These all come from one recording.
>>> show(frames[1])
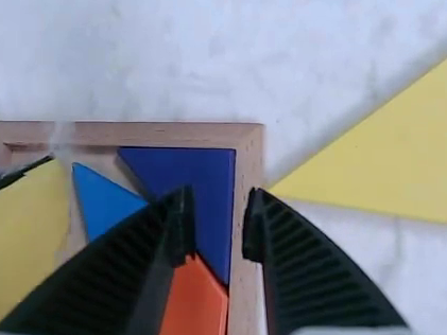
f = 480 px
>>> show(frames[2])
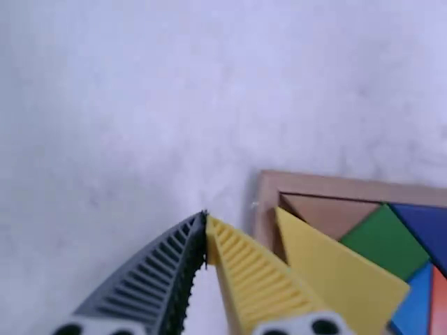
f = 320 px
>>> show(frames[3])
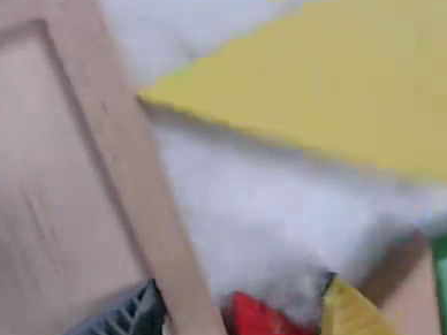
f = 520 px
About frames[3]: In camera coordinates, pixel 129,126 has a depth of 0.092 m.
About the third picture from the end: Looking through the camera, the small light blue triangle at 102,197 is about 0.189 m away.
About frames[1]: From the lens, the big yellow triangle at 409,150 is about 0.170 m away.
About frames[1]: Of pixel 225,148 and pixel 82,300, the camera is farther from pixel 225,148.
